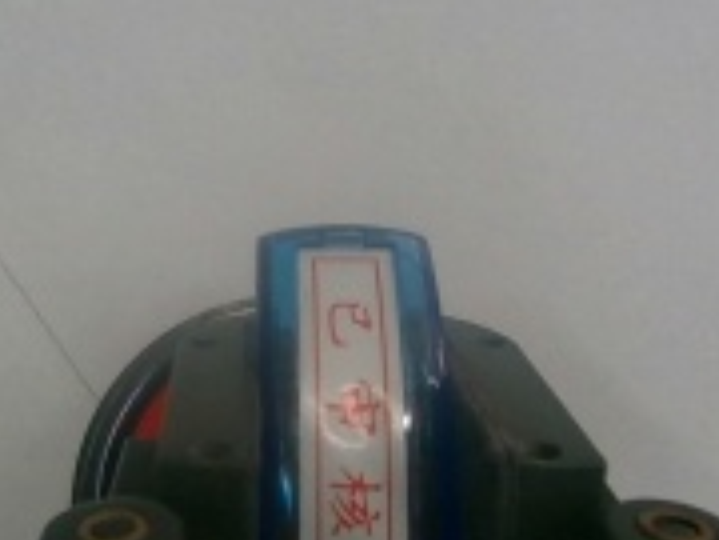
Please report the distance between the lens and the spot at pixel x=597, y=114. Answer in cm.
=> 18.7 centimeters.
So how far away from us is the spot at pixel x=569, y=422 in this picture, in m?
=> Maybe 0.084 meters.
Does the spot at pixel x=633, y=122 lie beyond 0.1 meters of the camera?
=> yes
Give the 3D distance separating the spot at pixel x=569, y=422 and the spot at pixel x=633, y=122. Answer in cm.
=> I'd say 11.9 centimeters.
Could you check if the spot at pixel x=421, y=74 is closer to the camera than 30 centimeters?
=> yes
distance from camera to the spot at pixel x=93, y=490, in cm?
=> Approximately 12.3 centimeters.
